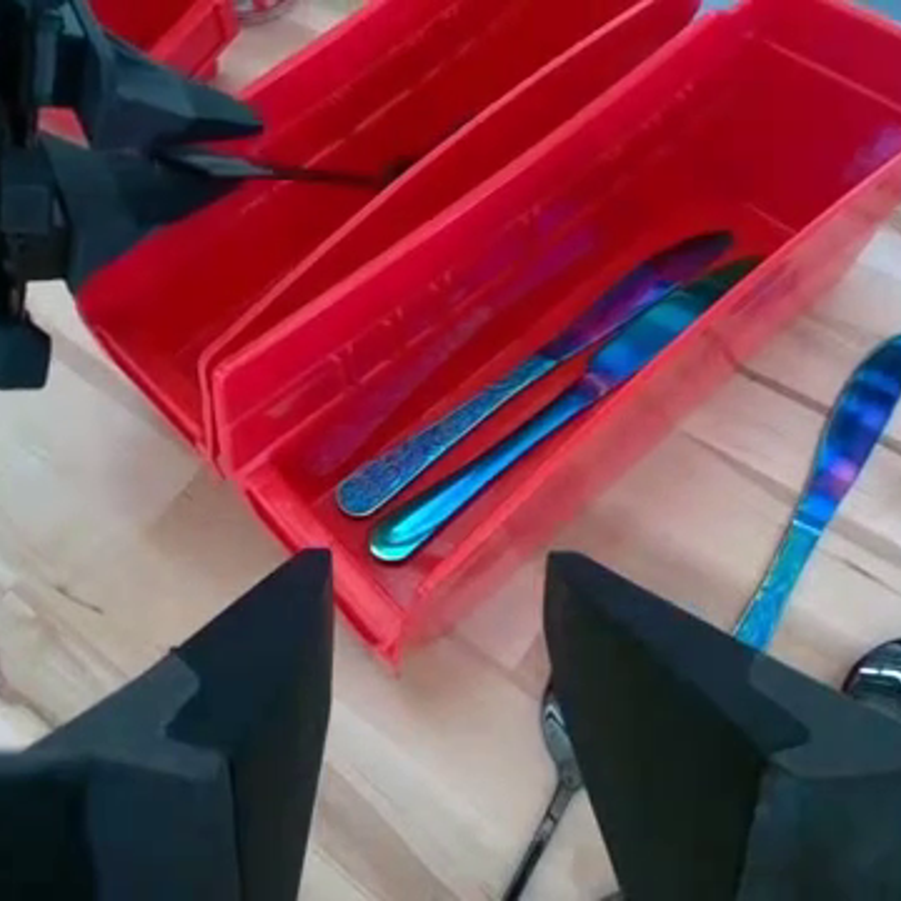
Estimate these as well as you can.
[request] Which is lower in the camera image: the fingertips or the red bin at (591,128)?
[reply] The fingertips
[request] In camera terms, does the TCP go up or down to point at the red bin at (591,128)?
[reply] Up
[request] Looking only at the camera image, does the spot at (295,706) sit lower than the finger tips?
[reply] Yes
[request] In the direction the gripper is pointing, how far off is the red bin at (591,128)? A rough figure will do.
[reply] 23 centimetres
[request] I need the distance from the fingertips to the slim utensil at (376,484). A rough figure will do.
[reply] 24 centimetres
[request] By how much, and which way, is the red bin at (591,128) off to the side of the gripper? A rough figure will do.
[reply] Right: 7 centimetres
